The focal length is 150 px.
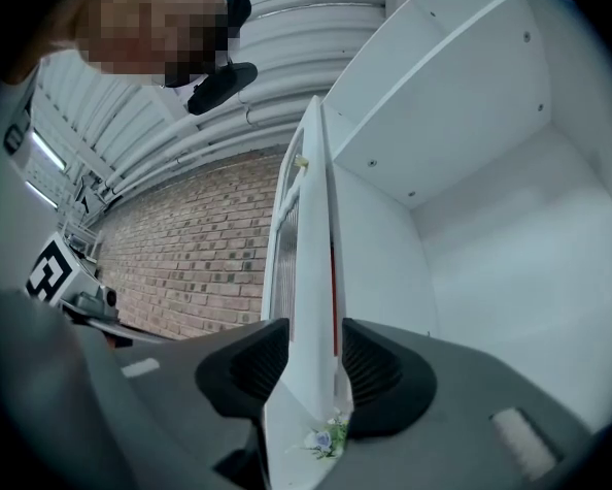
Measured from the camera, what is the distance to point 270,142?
111.4 centimetres

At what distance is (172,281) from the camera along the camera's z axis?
0.77 metres

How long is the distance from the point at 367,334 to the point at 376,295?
0.10 metres

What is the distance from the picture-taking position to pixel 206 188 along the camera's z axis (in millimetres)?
1054

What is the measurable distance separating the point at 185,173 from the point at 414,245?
1.89 m

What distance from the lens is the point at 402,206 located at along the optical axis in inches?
11.40

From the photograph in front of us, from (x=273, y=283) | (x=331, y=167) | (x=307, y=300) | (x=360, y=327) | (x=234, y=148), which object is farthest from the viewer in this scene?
(x=234, y=148)

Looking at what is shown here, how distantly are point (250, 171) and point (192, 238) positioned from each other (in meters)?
0.60

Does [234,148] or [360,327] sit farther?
[234,148]

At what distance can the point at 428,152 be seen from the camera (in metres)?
0.18

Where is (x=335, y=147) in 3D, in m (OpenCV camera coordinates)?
(0.051, -0.175, 0.246)

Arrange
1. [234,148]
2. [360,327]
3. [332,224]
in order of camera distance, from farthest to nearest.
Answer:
[234,148] → [332,224] → [360,327]

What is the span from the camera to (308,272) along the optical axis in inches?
6.25

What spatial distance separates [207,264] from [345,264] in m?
0.83

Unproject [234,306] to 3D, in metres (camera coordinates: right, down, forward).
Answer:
(-0.321, 0.277, 0.642)

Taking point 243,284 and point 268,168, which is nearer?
point 243,284

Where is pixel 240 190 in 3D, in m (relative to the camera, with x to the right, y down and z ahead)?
(-0.431, -0.355, 0.949)

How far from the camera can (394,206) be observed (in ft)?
0.88

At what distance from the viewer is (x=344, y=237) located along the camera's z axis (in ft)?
0.56

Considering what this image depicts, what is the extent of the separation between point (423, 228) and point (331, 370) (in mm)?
319

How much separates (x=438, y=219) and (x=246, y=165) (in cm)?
121.3

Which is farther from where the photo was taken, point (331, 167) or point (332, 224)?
point (331, 167)

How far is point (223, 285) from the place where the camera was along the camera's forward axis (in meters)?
0.70
